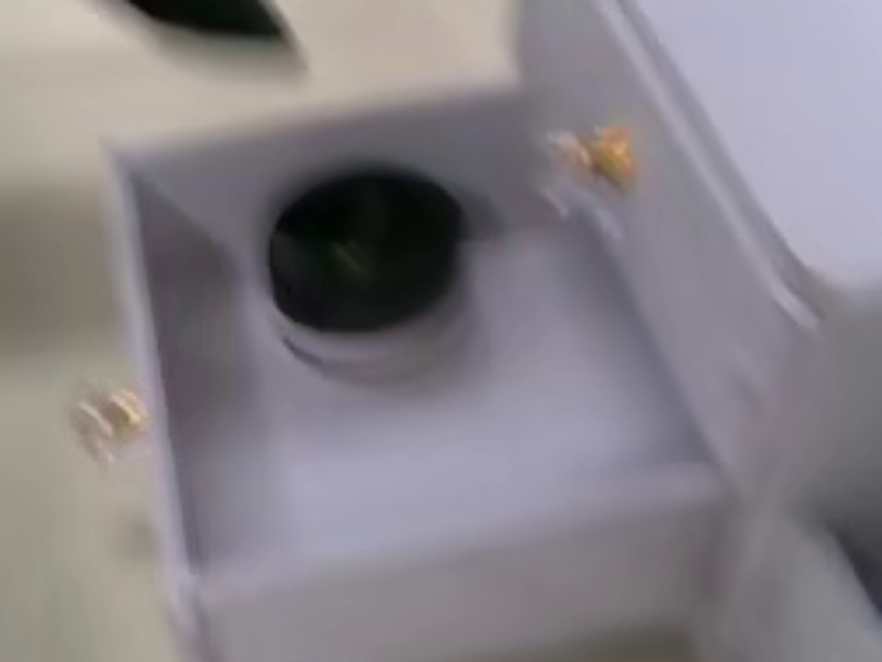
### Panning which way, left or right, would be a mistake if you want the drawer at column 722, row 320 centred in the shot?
Left

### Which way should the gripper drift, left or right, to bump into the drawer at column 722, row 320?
Right

